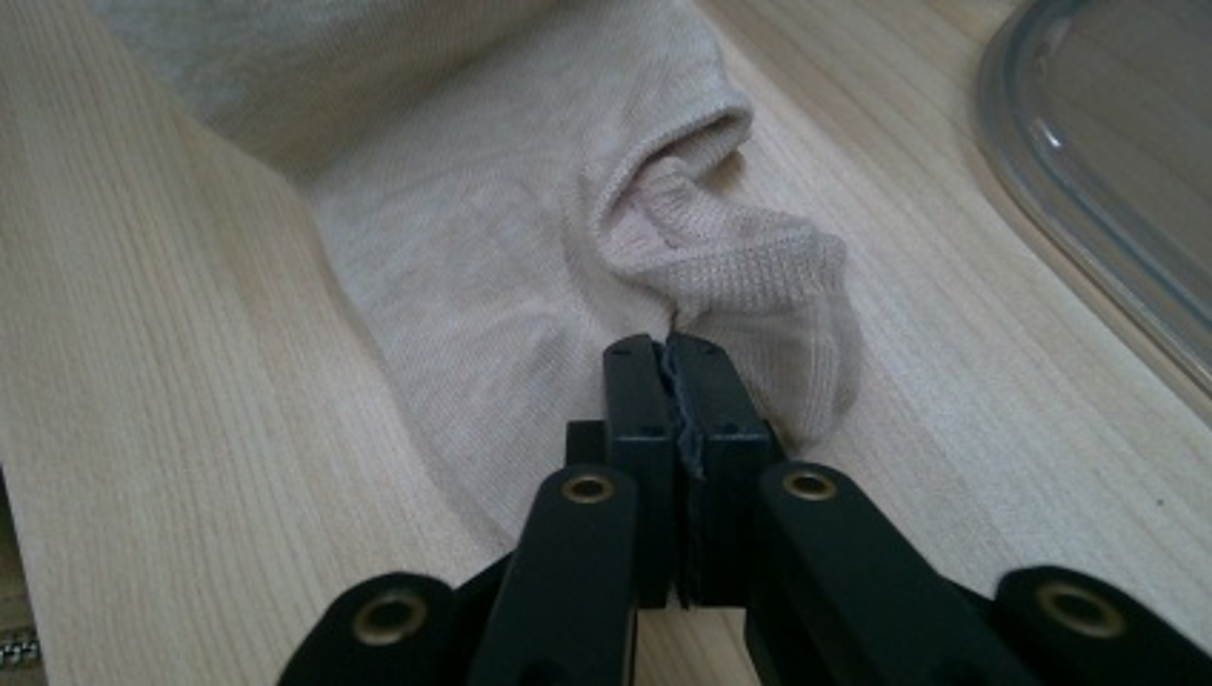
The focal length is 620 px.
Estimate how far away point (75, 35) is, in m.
0.161
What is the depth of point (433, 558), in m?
0.111
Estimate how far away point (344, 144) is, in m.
0.128
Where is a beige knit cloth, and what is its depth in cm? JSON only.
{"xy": [493, 132], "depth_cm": 12.4}
